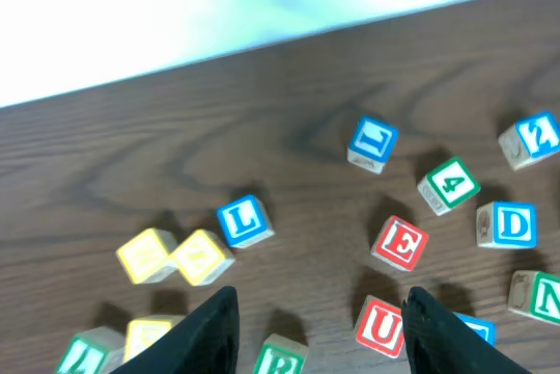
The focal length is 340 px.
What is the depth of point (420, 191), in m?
0.273
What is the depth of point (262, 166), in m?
0.288
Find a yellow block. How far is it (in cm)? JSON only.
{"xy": [144, 252], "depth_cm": 24.5}
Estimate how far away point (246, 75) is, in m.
0.309
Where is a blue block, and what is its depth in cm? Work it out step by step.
Position in the image: (241, 214)
Edges: (223, 232), (265, 212)
Apparent size = √((265 - 223)² + (232 - 212)²) = 47 px
Real size ≈ 3.3 cm
Depth = focal length × real size / apparent size = 340 × 3.3 / 47 = 23.9 cm
